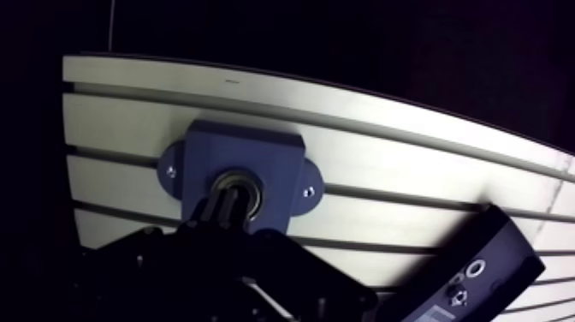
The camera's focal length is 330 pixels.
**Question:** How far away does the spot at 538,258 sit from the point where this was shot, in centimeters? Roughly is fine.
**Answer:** The spot at 538,258 sits 27 centimeters from the camera.

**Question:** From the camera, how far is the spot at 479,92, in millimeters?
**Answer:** The spot at 479,92 sits 219 millimeters from the camera.

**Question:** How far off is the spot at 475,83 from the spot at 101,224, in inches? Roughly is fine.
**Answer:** The distance separating the spot at 101,224 and the spot at 475,83 is roughly 13 inches.

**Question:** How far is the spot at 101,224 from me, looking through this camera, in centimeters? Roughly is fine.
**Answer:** The z-distance from the camera to the spot at 101,224 is 25 centimeters.

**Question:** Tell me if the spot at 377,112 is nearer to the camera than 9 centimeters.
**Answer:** no

